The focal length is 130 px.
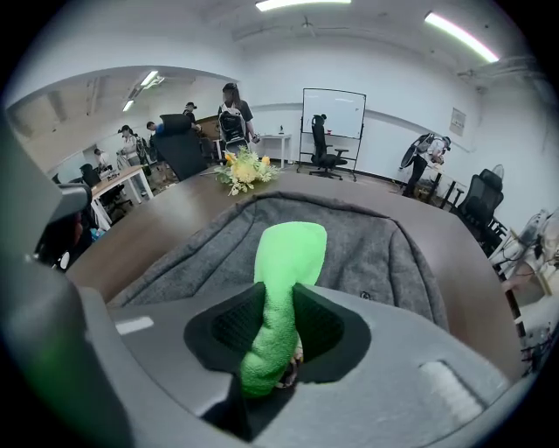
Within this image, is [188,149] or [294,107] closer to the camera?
[188,149]

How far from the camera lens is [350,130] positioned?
81.99 inches

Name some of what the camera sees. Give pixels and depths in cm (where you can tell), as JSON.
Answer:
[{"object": "wall sign", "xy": [457, 120]}, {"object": "small dark badge", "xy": [364, 296]}, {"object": "whiteboard", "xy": [332, 115], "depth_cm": 203.5}]

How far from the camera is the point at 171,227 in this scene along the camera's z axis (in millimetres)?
247

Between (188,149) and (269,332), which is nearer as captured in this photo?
(269,332)

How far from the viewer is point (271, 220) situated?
0.721 ft

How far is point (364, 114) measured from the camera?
1.973 m

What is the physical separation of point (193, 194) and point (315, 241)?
411 mm

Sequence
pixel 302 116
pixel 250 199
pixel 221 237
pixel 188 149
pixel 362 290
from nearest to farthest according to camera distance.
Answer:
pixel 362 290 → pixel 221 237 → pixel 250 199 → pixel 188 149 → pixel 302 116

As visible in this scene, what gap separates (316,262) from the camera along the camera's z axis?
11.2 cm

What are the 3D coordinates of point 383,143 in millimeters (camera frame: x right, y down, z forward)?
(2209, -1608, 2131)

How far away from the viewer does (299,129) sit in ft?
8.892

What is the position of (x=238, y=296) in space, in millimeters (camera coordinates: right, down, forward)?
(-27, 50, 77)

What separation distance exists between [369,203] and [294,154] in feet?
10.472

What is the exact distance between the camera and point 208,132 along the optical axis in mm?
3418

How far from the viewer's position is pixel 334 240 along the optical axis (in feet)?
0.602

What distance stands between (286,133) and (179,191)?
10.443ft

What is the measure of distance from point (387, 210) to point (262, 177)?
390mm
